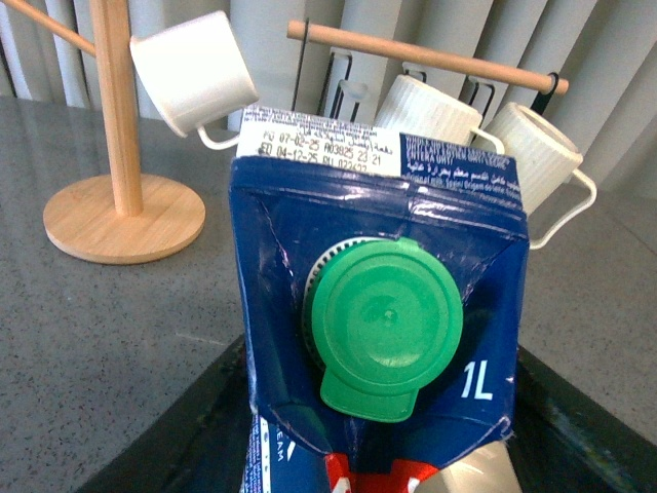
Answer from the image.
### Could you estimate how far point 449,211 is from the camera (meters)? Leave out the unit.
0.078

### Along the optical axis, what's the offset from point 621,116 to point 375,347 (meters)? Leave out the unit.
-0.519

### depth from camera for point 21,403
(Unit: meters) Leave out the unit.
0.218

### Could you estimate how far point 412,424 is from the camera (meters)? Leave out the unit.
0.078

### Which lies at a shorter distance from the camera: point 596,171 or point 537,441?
point 537,441

